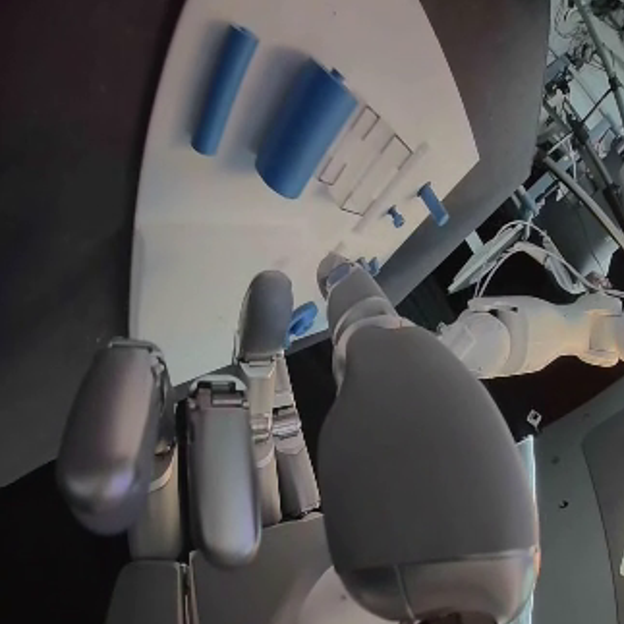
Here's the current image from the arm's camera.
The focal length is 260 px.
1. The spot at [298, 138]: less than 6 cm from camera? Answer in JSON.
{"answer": false}
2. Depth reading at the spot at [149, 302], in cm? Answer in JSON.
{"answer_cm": 17.9}
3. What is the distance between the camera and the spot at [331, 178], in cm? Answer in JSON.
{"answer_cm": 18.6}
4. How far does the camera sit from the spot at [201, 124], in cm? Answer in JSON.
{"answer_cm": 10.3}
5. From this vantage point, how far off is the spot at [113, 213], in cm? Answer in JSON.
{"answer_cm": 11.9}
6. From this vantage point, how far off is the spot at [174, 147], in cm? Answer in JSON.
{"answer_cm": 11.4}
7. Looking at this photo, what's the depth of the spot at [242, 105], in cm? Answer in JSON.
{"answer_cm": 11.9}
